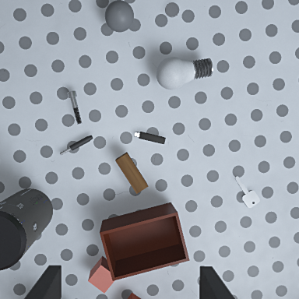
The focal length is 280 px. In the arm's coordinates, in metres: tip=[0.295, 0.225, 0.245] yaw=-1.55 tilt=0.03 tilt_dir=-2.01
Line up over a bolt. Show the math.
Bolt: pixel (75, 105)
Spot straight below the gripper: (126, 186)
Offset right in the picture ≈ -0.075 m
Offset up in the picture ≈ 0.118 m
Picture right, in the arm's axes = (cos(yaw), sin(yaw)) = (cos(-1.55), sin(-1.55)) = (0.021, -1.000)
Picture up, in the arm's axes = (-sin(yaw), cos(yaw)) = (1.000, 0.021)
Move = offset right × picture right + offset up × picture up = -0.075 × (0.021, -1.000) + 0.118 × (1.000, 0.021) = (0.116, 0.077) m
New position = tip + move = (0.295, 0.225) + (0.116, 0.077) = (0.411, 0.302) m
Length of the move = √(0.116² + 0.077²) = 0.139 m
Lined up before moving (within 0.02 m)? 0.139 ≥ 0.02, so no
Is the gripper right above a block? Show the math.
Block: pixel (131, 173)
Spot straight below the gripper: (126, 186)
Offset right in the picture ≈ 0.007 m
Offset up in the picture ≈ 0.024 m
Picture right, in the arm's axes = (cos(yaw), sin(yaw)) = (cos(-1.55), sin(-1.55)) = (0.021, -1.000)
Picture up, in the arm's axes = (-sin(yaw), cos(yaw)) = (1.000, 0.021)
Move = offset right × picture right + offset up × picture up = 0.007 × (0.021, -1.000) + 0.024 × (1.000, 0.021) = (0.024, -0.006) m
New position = tip + move = (0.295, 0.225) + (0.024, -0.006) = (0.319, 0.219) m
Length of the move = √(0.024² + (-0.006)²) = 0.025 m
Lined up (within 0.02 m)? 0.025 ≥ 0.02, so no
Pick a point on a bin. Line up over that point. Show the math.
Bin: pixel (143, 241)
Spot straight below the gripper: (126, 186)
Offset right in the picture ≈ 0.026 m
Offset up in the picture ≈ -0.083 m
Picture right, in the arm's axes = (cos(yaw), sin(yaw)) = (cos(-1.55), sin(-1.55)) = (0.021, -1.000)
Picture up, in the arm's axes = (-sin(yaw), cos(yaw)) = (1.000, 0.021)
Move = offset right × picture right + offset up × picture up = 0.026 × (0.021, -1.000) + (-0.083) × (1.000, 0.021) = (-0.082, -0.028) m
New position = tip + move = (0.295, 0.225) + (-0.082, -0.028) = (0.213, 0.197) m
Length of the move = √((-0.082)² + (-0.028)²) = 0.087 m
Lined up before moving (within 0.02 m)? 0.087 ≥ 0.02, so no
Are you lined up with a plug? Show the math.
Plug: pixel (150, 137)
Spot straight below the gripper: (126, 186)
Offset right in the picture ≈ 0.035 m
Offset up in the picture ≈ 0.073 m
Picture right, in the arm's axes = (cos(yaw), sin(yaw)) = (cos(-1.55), sin(-1.55)) = (0.021, -1.000)
Picture up, in the arm's axes = (-sin(yaw), cos(yaw)) = (1.000, 0.021)
Move = offset right × picture right + offset up × picture up = 0.035 × (0.021, -1.000) + 0.073 × (1.000, 0.021) = (0.074, -0.033) m
New position = tip + move = (0.295, 0.225) + (0.074, -0.033) = (0.369, 0.192) m
Length of the move = √(0.074² + (-0.033)²) = 0.081 m
Lined up (within 0.02 m)? 0.081 ≥ 0.02, so no
